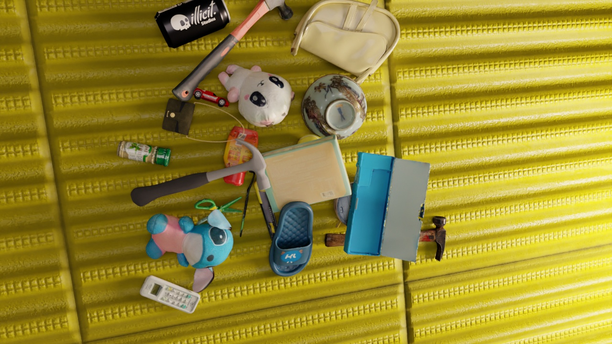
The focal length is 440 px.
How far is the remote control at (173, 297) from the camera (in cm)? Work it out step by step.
Opposite edges: (142, 284), (197, 305)
Physical size across the view ≈ 13.7 cm
Apparent size = √((197 − 142)² + (305 − 284)²) = 59 px
Distance = focal length × physical size ÷ apparent size = 440 × 13.7 ÷ 59 = 102.2 cm
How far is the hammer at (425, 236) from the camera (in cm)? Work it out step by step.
Opposite edges: (324, 235), (444, 251)
Physical size across the view ≈ 31.3 cm
Apparent size = √((444 − 324)² + (251 − 235)²) = 121 px
Distance = focal length × physical size ÷ apparent size = 440 × 31.3 ÷ 121 = 113.8 cm
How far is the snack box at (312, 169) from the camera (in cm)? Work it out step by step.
Opposite edges: (266, 192), (346, 172)
Physical size across the view ≈ 19.1 cm
Apparent size = √((346 − 266)² + (192 − 172)²) = 82 px
Distance = focal length × physical size ÷ apparent size = 440 × 19.1 ÷ 82 = 102.5 cm
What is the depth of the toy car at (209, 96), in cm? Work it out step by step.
Opposite edges: (193, 92), (229, 103)
Physical size across the view ≈ 8.4 cm
Apparent size = √((229 − 193)² + (103 − 92)²) = 38 px
Distance = focal length × physical size ÷ apparent size = 440 × 8.4 ÷ 38 = 97.3 cm
